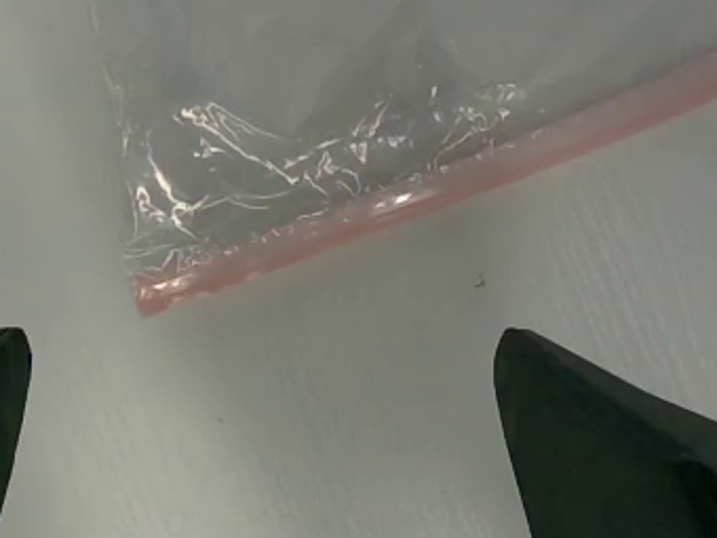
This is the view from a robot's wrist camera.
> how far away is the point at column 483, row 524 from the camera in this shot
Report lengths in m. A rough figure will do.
About 0.34 m.
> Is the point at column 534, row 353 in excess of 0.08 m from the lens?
Yes.
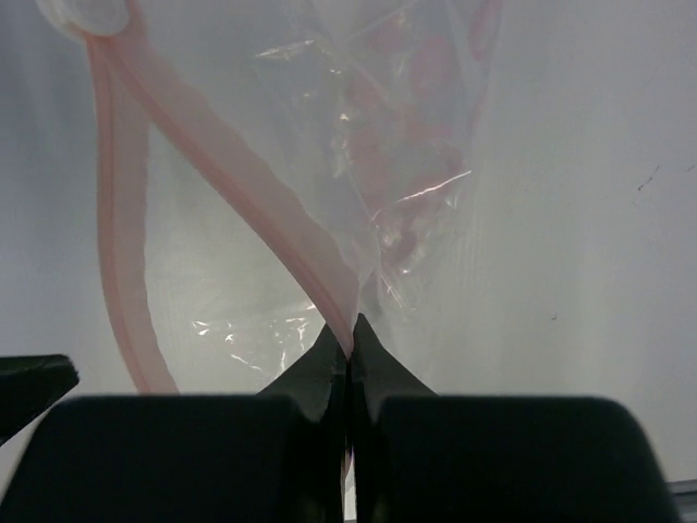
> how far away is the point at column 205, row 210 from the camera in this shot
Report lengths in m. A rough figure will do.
About 0.30 m.
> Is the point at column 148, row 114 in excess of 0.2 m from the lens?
Yes.
